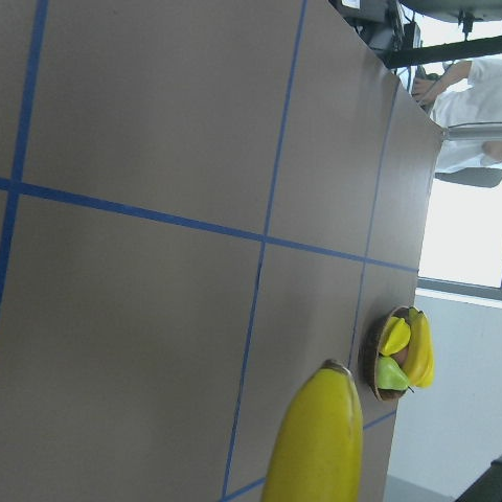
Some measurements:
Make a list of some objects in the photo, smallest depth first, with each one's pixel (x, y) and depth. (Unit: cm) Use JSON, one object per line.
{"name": "yellow banana", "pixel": [317, 453], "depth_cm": 20.0}
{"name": "green pear", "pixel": [389, 374], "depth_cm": 108.2}
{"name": "yellow banana", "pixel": [396, 333], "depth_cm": 108.5}
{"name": "yellow banana", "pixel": [418, 365], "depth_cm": 109.5}
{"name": "brown wicker basket", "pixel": [369, 349], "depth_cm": 110.2}

